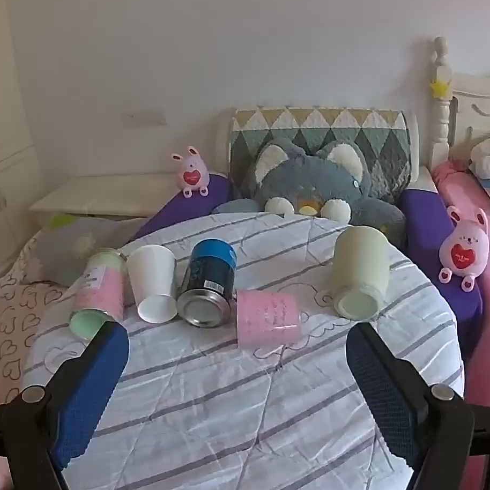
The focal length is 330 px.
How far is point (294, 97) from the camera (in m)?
1.22
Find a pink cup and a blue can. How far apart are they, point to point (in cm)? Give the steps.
Pink cup: pixel (268, 317), depth ≈ 33.1 cm
Blue can: pixel (208, 283), depth ≈ 37.7 cm
Difference in the image plane ≈ 7.0 cm
Depth difference = 37.7 - 33.1 = 4.6 cm
Distance = √(difference in the image plane² + depth difference²) = √(7.0² + 4.6²) = 8.4 cm
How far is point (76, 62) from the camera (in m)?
1.42
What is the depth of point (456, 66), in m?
0.91
